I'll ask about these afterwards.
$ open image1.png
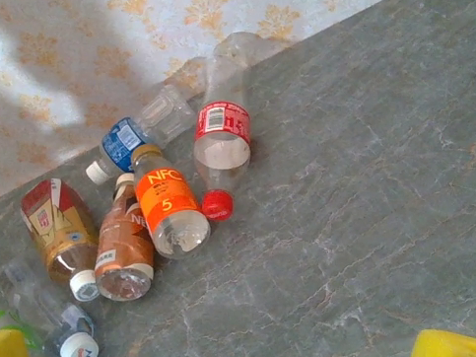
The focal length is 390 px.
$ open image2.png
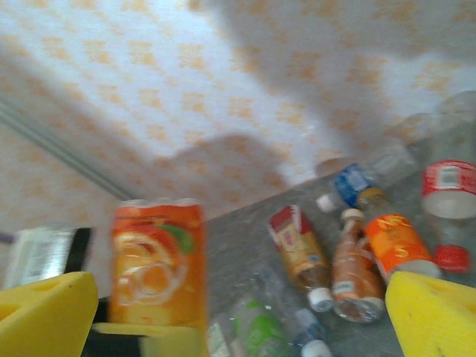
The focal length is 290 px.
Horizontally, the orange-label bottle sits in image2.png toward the right.
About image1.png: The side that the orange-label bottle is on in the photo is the left.
